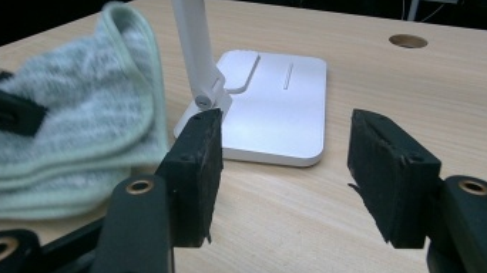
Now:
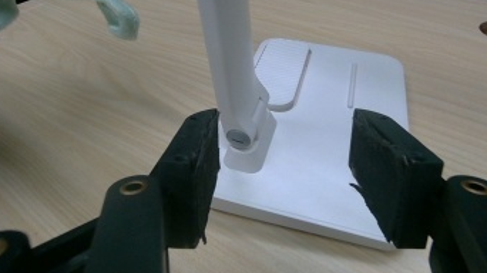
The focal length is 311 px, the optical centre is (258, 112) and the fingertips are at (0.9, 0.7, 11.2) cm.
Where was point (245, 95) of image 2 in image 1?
[205, 70]
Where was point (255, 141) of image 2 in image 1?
[215, 106]
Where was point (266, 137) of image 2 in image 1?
[224, 107]
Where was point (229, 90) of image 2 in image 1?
[196, 70]
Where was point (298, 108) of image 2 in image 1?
[248, 92]
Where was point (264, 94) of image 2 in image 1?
[221, 76]
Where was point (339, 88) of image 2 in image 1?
[279, 78]
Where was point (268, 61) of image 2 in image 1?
[227, 63]
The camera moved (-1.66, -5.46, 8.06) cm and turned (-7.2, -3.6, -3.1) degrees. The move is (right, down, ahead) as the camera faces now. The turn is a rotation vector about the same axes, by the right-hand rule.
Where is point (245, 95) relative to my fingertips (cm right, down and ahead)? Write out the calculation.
Same point in image 1: (205, 70)
Lens distortion: small
With the camera's turn undone = (205, 70) rotated by (7.2, 3.6, 3.1) degrees = (227, 27)
Disparity in y = 27 - 95 = -68 px
Pixels from centre = 27 - 112 = -85 px
Depth = (focal length · move down - pixels from centre · move ahead) / disparity = (311 · (-5.46) - (-85) · 8.06) / (-68) = (-1698.06 - (-685.1)) / (-68) = -1012.96 / (-68) = 14.9 cm
Right of the camera = (x - centre x) · depth / focal length = (245 - 258) · 14.9 / 311 = -0.6 cm
Down from the camera = (y - centre y) · depth / focal length = (95 - 112) · 14.9 / 311 = -0.8 cm
Offset = (right, down, depth) - fingertips = (-0.6, -0.8, 14.9) - (0.9, 0.7, 11.2) = (-1.5, -1.5, 3.7) cm
Between the fingers? no
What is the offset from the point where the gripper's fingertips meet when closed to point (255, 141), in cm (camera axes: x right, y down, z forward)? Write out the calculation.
Same point in image 1: (215, 106)
Lens distortion: small
With the camera's turn undone = (215, 106) rotated by (7.2, 3.6, 3.1) degrees = (236, 65)
Disparity in y = 65 - 141 = -76 px
Pixels from centre = 65 - 112 = -47 px
Depth = (focal length · move down - pixels from centre · move ahead) / disparity = (311 · (-5.46) - (-47) · 8.06) / (-76) = (-1698.06 - (-378.82)) / (-76) = -1319.24 / (-76) = 17.4 cm
Right of the camera = (x - centre x) · depth / focal length = (255 - 258) · 17.4 / 311 = -0.2 cm
Down from the camera = (y - centre y) · depth / focal length = (141 - 112) · 17.4 / 311 = 1.6 cm
Offset = (right, down, depth) - fingertips = (-0.2, 1.6, 17.4) - (0.9, 0.7, 11.2) = (-1.1, 0.9, 6.2) cm
Between the fingers? no
